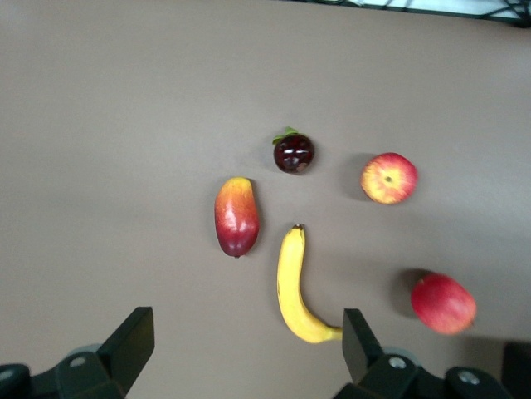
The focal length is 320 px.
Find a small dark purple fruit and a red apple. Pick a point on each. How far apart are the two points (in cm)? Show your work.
Small dark purple fruit: at (294, 151), depth ~ 45.9 cm
Red apple: at (443, 305), depth ~ 42.3 cm
Offset in the image plane ~ 28.6 cm
Depth offset = 45.9 - 42.3 = 3.6 cm
Total distance = sqrt(offset in the image plane**2 + depth offset**2) = sqrt(28.6**2 + 3.6**2) = 28.8 cm
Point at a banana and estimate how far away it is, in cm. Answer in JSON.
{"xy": [299, 319], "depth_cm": 49.1}
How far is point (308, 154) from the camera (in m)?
0.461
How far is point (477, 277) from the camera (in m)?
0.476
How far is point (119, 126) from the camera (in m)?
0.552
